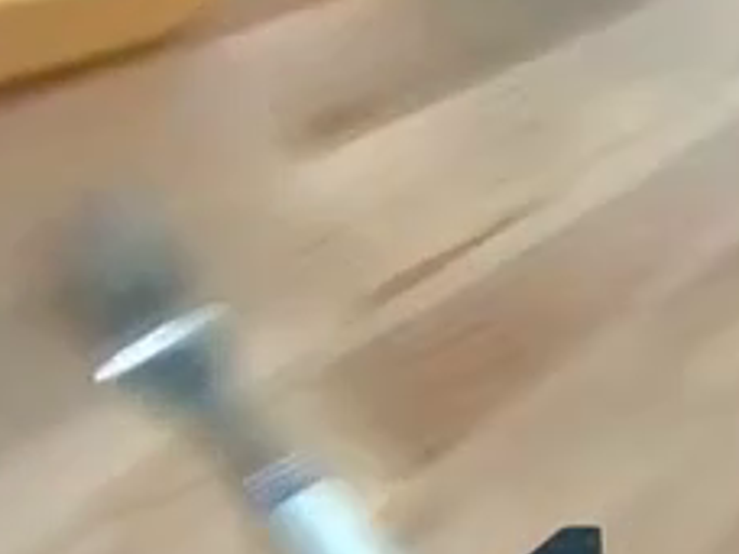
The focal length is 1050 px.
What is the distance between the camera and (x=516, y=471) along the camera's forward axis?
0.299m

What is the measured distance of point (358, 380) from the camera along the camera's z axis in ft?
0.961

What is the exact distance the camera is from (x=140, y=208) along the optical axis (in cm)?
29.3

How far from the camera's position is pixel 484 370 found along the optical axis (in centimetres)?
31.2

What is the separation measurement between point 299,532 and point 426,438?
0.152 feet

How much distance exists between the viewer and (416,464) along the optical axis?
288mm

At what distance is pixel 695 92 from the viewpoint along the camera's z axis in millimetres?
423

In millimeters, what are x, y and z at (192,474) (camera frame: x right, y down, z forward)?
(-40, 47, 262)

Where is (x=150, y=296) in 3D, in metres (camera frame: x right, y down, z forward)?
(-0.052, 0.006, 0.282)

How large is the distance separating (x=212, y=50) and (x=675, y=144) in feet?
0.578

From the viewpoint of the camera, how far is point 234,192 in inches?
12.08

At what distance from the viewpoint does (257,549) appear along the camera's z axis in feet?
0.850

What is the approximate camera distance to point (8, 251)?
273 millimetres

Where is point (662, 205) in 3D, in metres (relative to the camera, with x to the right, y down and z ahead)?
(0.108, -0.027, 0.382)

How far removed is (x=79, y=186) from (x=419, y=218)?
94 millimetres

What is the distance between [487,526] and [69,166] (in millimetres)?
140

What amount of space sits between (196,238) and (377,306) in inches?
2.00

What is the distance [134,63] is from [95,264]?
0.209 feet

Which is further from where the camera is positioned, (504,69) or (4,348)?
(504,69)
